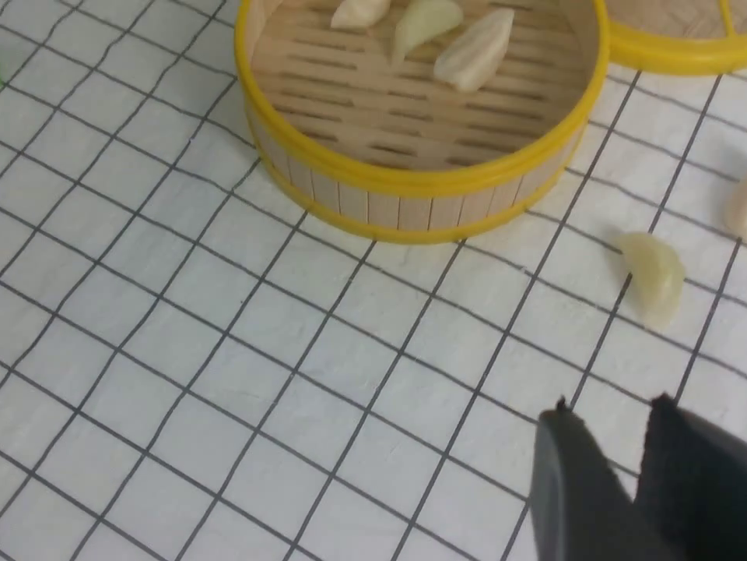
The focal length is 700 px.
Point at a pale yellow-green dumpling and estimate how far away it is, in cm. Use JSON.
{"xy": [654, 266], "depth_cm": 40.3}
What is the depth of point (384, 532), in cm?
37.2
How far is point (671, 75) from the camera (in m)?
0.48
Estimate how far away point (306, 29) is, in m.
0.48
